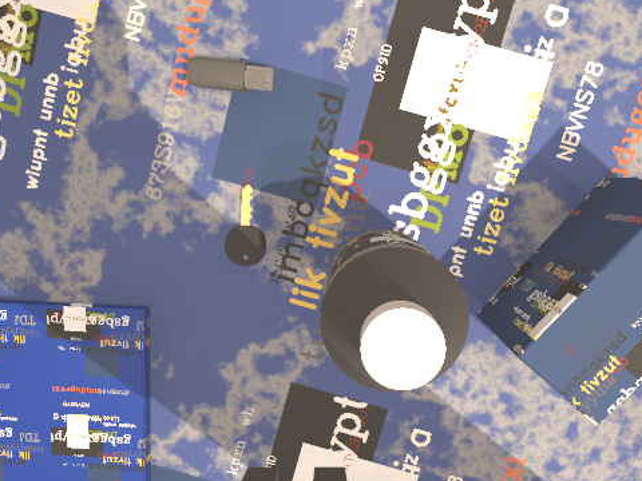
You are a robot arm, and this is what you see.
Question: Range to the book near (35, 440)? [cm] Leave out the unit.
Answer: 34

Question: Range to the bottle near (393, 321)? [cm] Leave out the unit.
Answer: 19

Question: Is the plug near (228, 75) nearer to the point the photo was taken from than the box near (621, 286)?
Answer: no

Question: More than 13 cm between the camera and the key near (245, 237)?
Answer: yes

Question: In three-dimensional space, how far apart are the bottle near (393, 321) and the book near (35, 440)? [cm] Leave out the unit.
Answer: 27

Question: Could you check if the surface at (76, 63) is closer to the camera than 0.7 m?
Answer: yes

